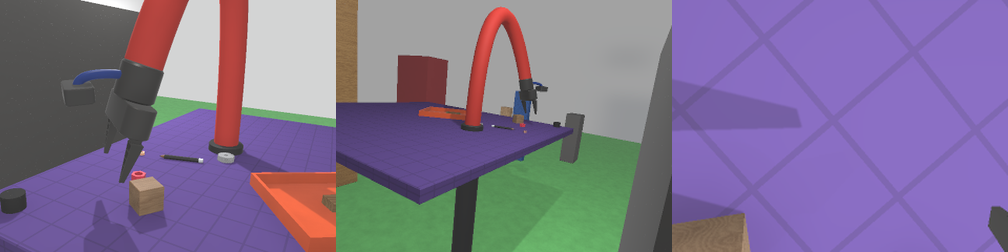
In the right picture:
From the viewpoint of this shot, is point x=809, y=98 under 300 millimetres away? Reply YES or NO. YES
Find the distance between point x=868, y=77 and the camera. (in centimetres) roughly 18.3 centimetres
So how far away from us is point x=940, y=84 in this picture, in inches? roughly 7.5 inches
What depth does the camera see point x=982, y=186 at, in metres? roughly 0.206 metres
